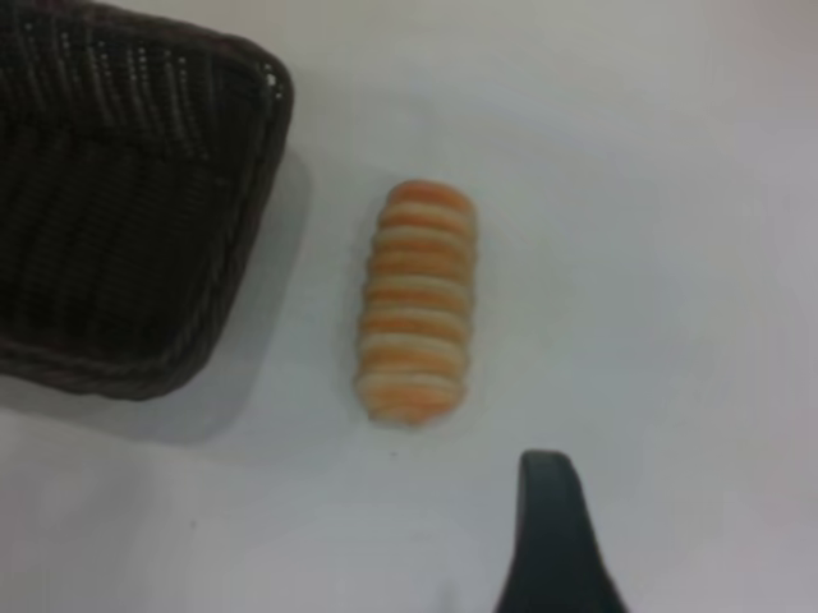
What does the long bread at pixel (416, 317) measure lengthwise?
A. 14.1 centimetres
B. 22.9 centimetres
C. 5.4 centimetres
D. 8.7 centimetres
A. 14.1 centimetres
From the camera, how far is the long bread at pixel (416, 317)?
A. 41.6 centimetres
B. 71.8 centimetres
A. 41.6 centimetres
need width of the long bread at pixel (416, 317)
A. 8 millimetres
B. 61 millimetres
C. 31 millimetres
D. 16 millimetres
B. 61 millimetres
